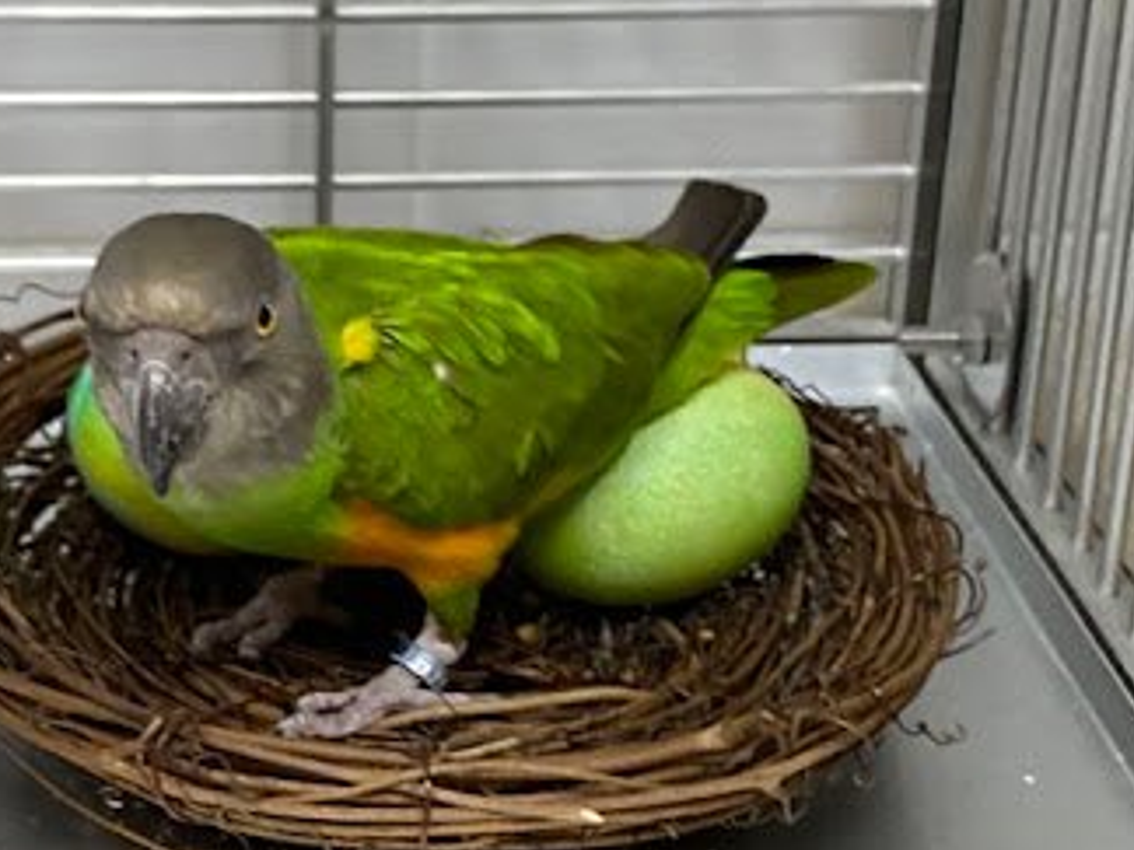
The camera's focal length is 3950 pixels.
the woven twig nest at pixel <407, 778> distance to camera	0.889 meters
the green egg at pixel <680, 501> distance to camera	0.976 meters
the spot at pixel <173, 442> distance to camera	0.886 meters
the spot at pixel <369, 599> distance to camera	1.026 meters
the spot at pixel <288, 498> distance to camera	0.914 meters
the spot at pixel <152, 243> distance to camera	0.885 meters
